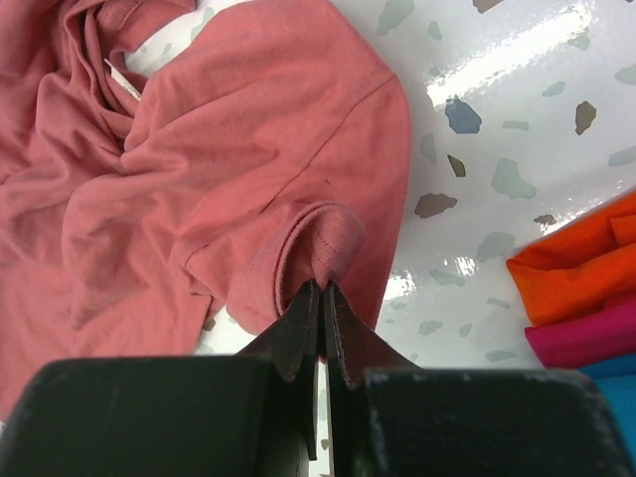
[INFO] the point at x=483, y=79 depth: 172 mm
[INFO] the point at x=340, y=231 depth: 151 mm
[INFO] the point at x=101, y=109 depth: 235 mm
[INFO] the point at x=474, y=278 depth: 199 mm
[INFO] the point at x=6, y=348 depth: 401 mm
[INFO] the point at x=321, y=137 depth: 202 mm
